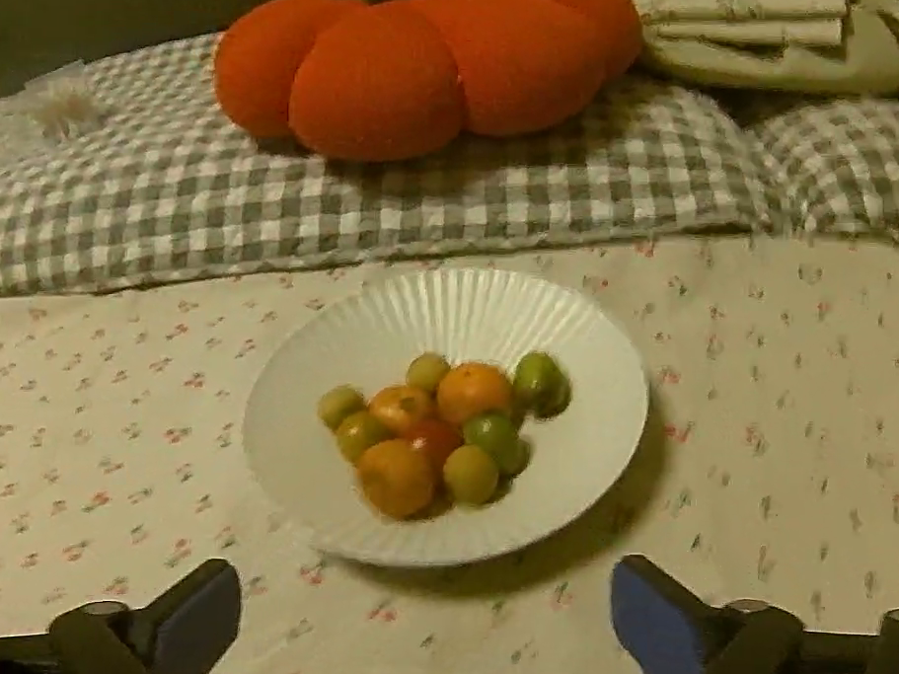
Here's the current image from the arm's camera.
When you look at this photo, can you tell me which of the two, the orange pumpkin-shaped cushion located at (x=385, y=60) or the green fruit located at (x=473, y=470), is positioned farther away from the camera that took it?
That's the orange pumpkin-shaped cushion.

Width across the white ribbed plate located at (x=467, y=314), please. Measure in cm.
I'd estimate 21.0 cm.

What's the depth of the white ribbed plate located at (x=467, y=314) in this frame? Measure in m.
Maybe 0.446 m.

